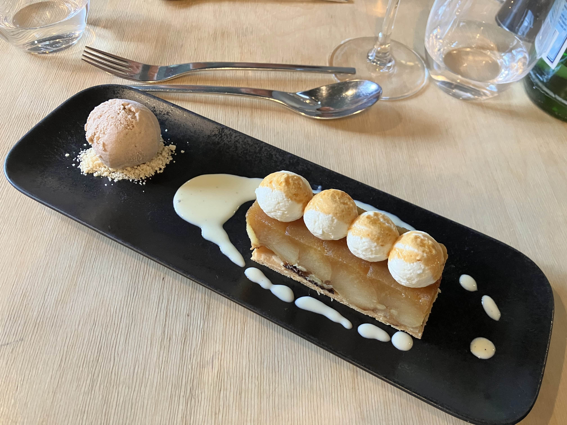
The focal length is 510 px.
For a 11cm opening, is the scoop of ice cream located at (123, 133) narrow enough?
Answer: Yes.
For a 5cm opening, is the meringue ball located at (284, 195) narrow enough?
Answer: Yes.
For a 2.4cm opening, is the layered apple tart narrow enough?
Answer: No.
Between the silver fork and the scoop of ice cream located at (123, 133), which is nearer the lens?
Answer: The scoop of ice cream.
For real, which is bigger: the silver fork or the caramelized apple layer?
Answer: The silver fork.
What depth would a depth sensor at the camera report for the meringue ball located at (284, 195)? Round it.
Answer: 26cm.
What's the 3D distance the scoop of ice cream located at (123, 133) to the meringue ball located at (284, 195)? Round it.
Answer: 11cm.
